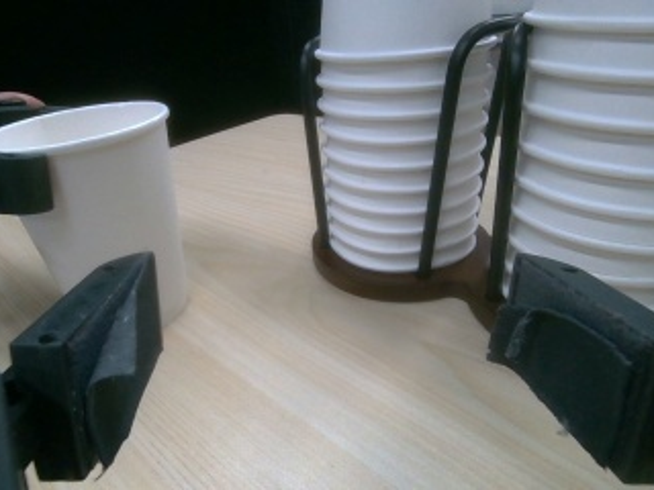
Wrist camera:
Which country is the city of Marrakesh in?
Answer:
Marrakesh is in Morocco.
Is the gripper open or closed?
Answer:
The gripper is open, with its two black fingers spread apart.
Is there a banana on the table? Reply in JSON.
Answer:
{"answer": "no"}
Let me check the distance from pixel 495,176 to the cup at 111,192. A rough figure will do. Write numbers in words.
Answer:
Three hundred twelve millimetres
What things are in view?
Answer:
There are white cups, some stacked in a black wire holder with a brown base, a light wooden table and black gripper parts.
